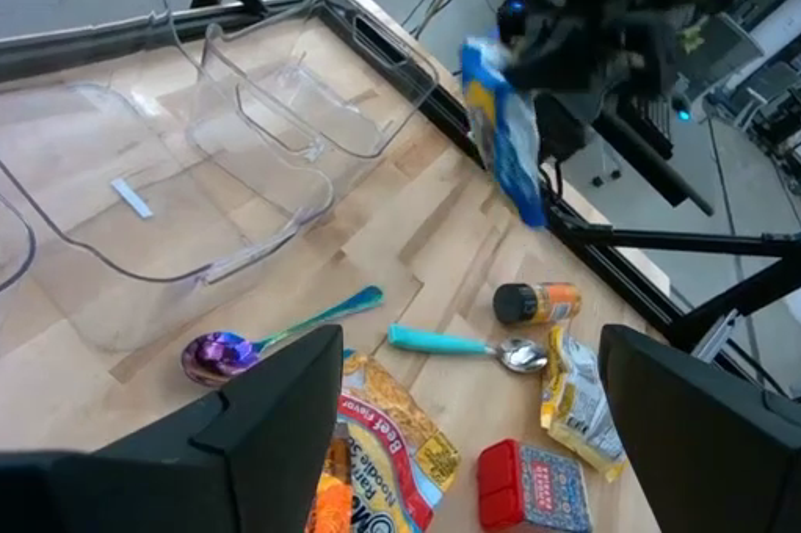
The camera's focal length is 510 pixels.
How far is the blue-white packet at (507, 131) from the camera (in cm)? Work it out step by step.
True size ≈ 5.0 cm
Endpoints: (474, 139), (537, 125)
Size in the image = √((537 - 474)² + (139 - 125)²) = 65 px
Depth = focal length × true size / size in the image = 510 × 5.0 / 65 = 39.2 cm
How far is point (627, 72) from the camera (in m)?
0.38
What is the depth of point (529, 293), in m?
0.55
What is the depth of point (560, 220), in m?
0.75
